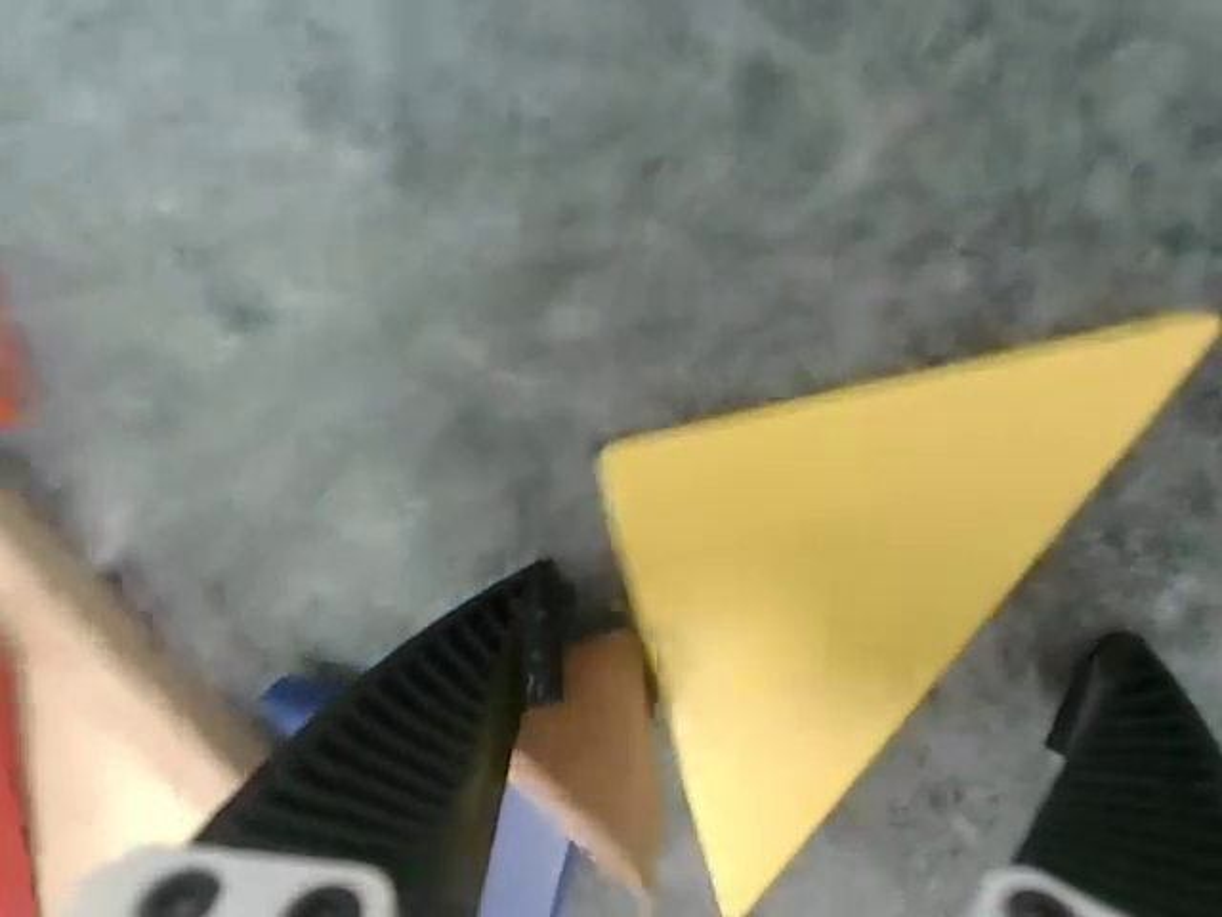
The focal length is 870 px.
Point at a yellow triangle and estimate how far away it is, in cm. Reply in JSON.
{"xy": [860, 554], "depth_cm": 11.1}
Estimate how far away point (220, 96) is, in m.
0.11
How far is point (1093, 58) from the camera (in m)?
0.09
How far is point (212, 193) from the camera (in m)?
0.11
